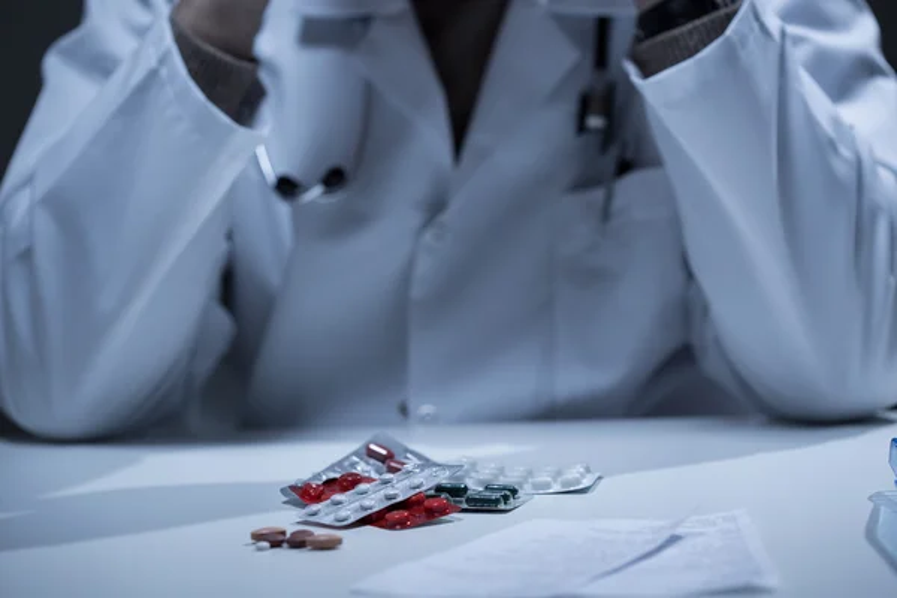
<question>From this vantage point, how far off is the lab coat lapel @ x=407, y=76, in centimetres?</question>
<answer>99.5 cm</answer>
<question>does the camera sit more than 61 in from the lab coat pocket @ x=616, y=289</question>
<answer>Nope</answer>
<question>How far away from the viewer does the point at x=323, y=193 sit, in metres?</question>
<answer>0.991 m</answer>
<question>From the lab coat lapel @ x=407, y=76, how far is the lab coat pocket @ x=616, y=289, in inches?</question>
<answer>7.1 in</answer>
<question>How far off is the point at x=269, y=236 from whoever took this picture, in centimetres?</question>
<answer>101.1 cm</answer>
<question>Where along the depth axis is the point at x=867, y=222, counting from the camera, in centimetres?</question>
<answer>89.0 cm</answer>
